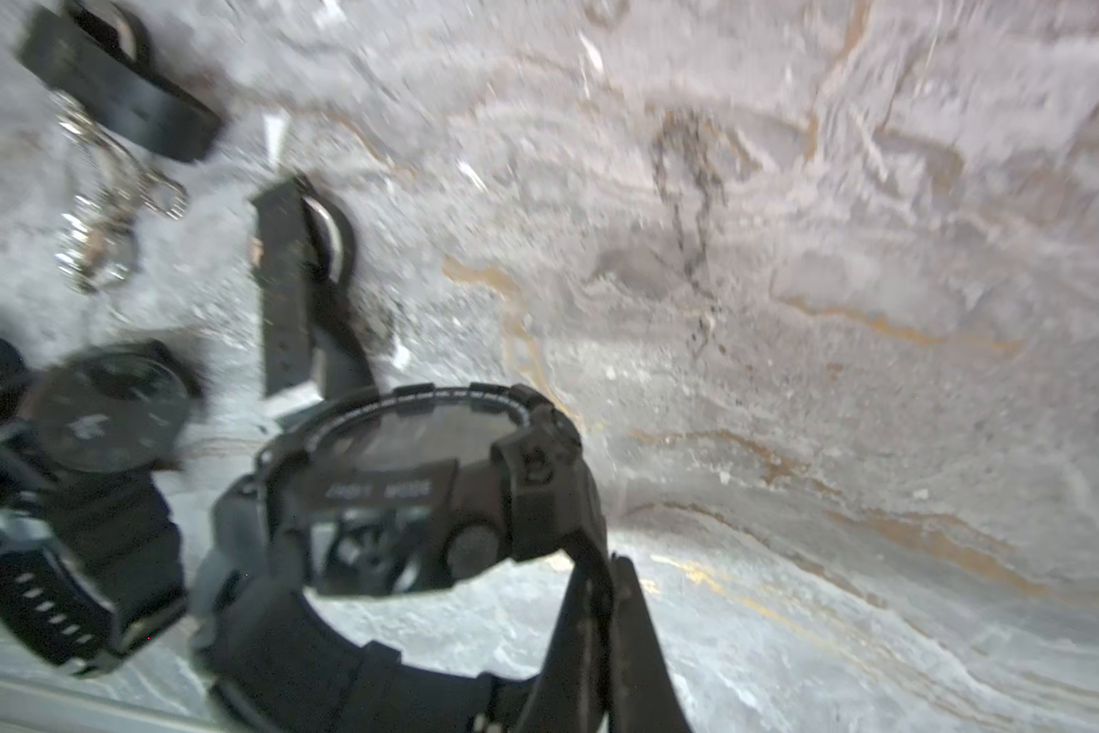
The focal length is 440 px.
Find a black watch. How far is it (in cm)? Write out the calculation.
Location: (89, 536)
Edge pixels: (98, 349), (98, 674)
Size in the image = 674 − 349 = 325 px
Real size ≈ 10.9 cm
Depth = focal length × real size / size in the image = 440 × 10.9 / 325 = 14.8 cm
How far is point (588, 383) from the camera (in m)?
0.147
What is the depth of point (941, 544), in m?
0.128
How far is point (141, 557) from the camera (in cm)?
16.3
